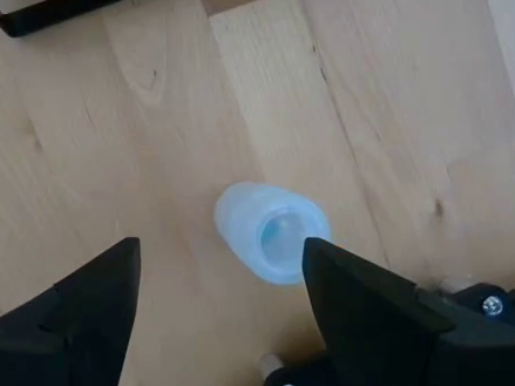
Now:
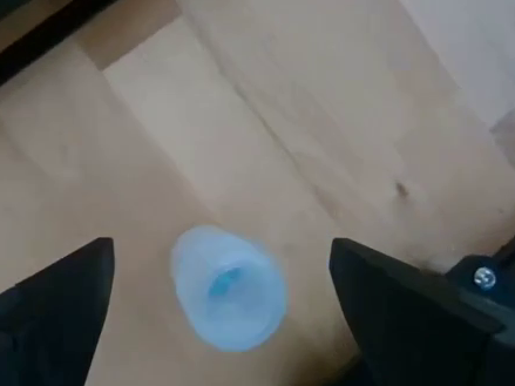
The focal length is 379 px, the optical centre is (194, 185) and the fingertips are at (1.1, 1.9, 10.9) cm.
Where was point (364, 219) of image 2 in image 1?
[398, 226]
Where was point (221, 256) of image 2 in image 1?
[279, 201]
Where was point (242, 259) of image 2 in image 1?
[297, 207]
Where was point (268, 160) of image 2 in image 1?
[329, 145]
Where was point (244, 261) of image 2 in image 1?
[300, 208]
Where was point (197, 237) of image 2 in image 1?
[246, 191]
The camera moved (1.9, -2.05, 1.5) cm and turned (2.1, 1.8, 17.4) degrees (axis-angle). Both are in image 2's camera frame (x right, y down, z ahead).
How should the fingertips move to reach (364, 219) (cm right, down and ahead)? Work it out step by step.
Same point in image 1: (398, 226)
Lens distortion: small
With the camera's turn undone = (398, 226) rotated by (-2.1, -1.8, -17.4) degrees = (388, 179)
Parallax in y = 179 - 219 = -40 px
Pixels from centre = 179 - 185 = -6 px
Depth = (focal length · move down - pixels from centre · move ahead) / parallax = (379 · (-2.05) - (-6) · 1.5) / (-40) = (-776.95 - (-9)) / (-40) = -767.95 / (-40) = 19.2 cm
Right of the camera = (x - centre x) · depth / focal length = (364 - 194) · 19.2 / 379 = 8.6 cm
Down from the camera = (y - centre y) · depth / focal length = (219 - 185) · 19.2 / 379 = 1.7 cm
Offset = (right, down, depth) - fingertips = (8.6, 1.7, 19.2) - (1.1, 1.9, 10.9) = (7.5, -0.2, 8.3) cm
Between the fingers? no
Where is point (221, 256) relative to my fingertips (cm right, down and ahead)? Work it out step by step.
Same point in image 1: (279, 201)
Lens distortion: small
With the camera's turn undone = (279, 201) rotated by (-2.1, -1.8, -17.4) degrees = (270, 190)
Parallax in y = 190 - 256 = -66 px
Pixels from centre = 190 - 185 = 5 px
Depth = (focal length · move down - pixels from centre · move ahead) / parallax = (379 · (-2.05) - 5 · 1.5) / (-66) = (-776.95 - 7.5) / (-66) = -784.45 / (-66) = 11.9 cm
Right of the camera = (x - centre x) · depth / focal length = (221 - 194) · 11.9 / 379 = 0.8 cm
Down from the camera = (y - centre y) · depth / focal length = (256 - 185) · 11.9 / 379 = 2.2 cm
Offset = (right, down, depth) - fingertips = (0.8, 2.2, 11.9) - (1.1, 1.9, 10.9) = (-0.3, 0.3, 1.0) cm
Between the fingers? maybe
